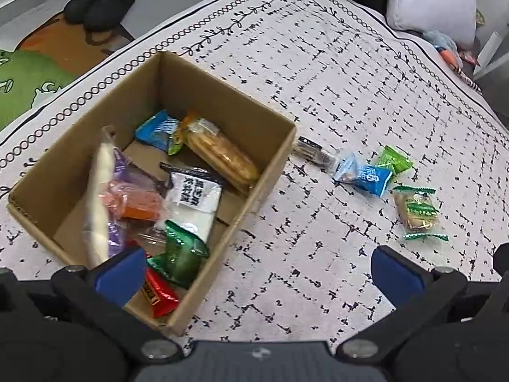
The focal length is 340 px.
gripper aperture needed for the blue packet at (156,132)? Tell me briefly.
I'd put it at 3.8 cm.
Depth of the cardboard box at (46,201) from the viewer? Tell me briefly.
Depth: 25.7 cm.
I'd like the distance from the camera to the blue packet at (156,132). Tell me briefly.
I'd estimate 34.7 cm.
